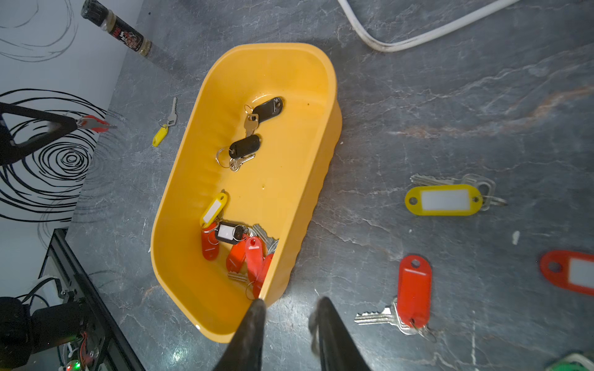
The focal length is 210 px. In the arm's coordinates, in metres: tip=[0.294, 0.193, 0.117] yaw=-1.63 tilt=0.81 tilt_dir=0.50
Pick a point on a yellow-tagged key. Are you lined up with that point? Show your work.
Yellow-tagged key: at (456, 200)
Spot straight below the gripper: (350, 267)
Gap right in the picture ≈ 0.082 m
Gap up in the picture ≈ 0.052 m
Picture right, in the arm's axes = (cos(yaw), sin(yaw)) = (cos(-1.63), sin(-1.63)) = (-0.059, -0.998)
Picture up, in the arm's axes = (-sin(yaw), cos(yaw)) = (0.998, -0.059)
Move = gap right × picture right + gap up × picture up = 0.082 × (-0.059, -0.998) + 0.052 × (0.998, -0.059) = (0.047, -0.085) m
Target = tip + move = (0.294, 0.193) + (0.047, -0.085) = (0.341, 0.108) m
Distance to move = √(0.047² + (-0.085)²) = 0.097 m
Lined up (within 0.02 m)? 0.097 ≥ 0.02, so no
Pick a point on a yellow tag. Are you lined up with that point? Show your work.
Yellow tag: at (164, 130)
Spot straight below the gripper: (350, 267)
Gap right in the picture ≈ -0.325 m
Gap up in the picture ≈ 0.193 m
Picture right, in the arm's axes = (cos(yaw), sin(yaw)) = (cos(-1.63), sin(-1.63)) = (-0.059, -0.998)
Picture up, in the arm's axes = (-sin(yaw), cos(yaw)) = (0.998, -0.059)
Move = gap right × picture right + gap up × picture up = -0.325 × (-0.059, -0.998) + 0.193 × (0.998, -0.059) = (0.212, 0.313) m
Target = tip + move = (0.294, 0.193) + (0.212, 0.313) = (0.506, 0.506) m
Distance to move = √(0.212² + 0.313²) = 0.378 m
Lined up (within 0.02 m)? 0.378 ≥ 0.02, so no
